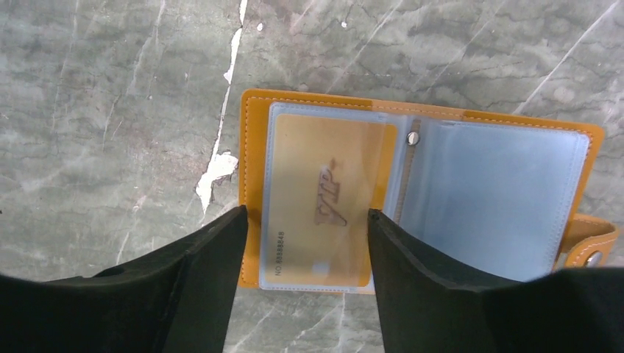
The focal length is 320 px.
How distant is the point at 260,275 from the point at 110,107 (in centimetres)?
10.7

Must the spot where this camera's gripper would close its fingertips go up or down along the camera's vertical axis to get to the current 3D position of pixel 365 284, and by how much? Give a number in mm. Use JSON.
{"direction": "down", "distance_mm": 39}

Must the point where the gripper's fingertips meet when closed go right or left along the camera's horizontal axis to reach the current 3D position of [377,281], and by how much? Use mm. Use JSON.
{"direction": "right", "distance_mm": 29}

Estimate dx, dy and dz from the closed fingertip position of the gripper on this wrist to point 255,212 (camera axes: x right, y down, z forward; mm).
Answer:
(-24, 0, 5)

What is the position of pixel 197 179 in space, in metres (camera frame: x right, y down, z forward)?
(-0.059, 0.002, 0.157)

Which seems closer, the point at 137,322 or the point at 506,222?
the point at 137,322

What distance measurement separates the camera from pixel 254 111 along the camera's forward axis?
0.457 ft

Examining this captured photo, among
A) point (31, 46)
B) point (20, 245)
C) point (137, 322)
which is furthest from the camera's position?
point (20, 245)

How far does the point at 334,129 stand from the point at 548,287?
0.362 feet

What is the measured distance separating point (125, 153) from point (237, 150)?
54 mm

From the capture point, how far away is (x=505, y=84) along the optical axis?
14.8 centimetres

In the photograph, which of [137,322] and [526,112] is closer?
[137,322]

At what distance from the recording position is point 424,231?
0.155m

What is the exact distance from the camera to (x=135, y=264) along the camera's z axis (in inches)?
3.21

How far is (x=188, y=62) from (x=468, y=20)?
125 millimetres

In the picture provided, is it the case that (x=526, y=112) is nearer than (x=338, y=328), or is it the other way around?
(x=526, y=112)

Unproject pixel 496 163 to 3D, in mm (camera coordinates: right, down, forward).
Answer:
(79, -5, 140)

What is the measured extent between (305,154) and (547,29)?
0.122 metres

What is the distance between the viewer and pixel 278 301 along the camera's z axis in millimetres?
180

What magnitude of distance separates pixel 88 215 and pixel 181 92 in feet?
0.268

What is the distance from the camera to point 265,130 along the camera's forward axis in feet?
0.464

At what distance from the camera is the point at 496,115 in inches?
5.70

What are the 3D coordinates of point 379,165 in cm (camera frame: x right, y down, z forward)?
(2.8, -0.4, 14.7)

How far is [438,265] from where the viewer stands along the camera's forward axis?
3.18 inches

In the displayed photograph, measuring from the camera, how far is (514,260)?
15.0 centimetres

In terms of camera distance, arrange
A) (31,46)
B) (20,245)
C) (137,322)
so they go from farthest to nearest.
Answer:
1. (20,245)
2. (31,46)
3. (137,322)

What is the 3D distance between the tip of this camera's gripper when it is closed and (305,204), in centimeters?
0.5
